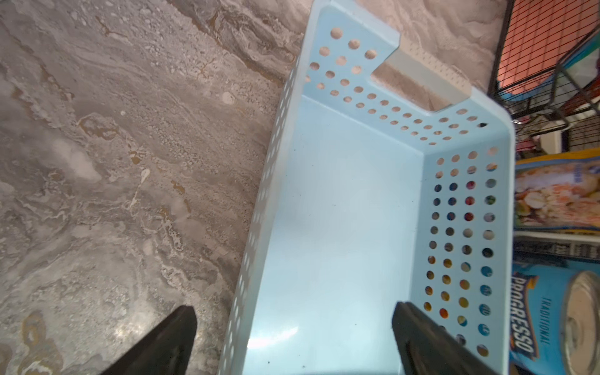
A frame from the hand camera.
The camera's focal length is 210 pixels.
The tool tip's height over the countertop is 3.4 in.
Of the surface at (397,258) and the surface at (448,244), the surface at (397,258) is lower.
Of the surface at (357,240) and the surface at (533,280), the surface at (357,240) is lower.
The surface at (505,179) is 3.0 in above the countertop.
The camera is 7.1 in above the countertop.
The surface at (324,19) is 2.9 in above the countertop.
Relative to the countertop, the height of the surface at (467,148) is 1.9 in.
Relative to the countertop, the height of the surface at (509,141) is 3.1 in.
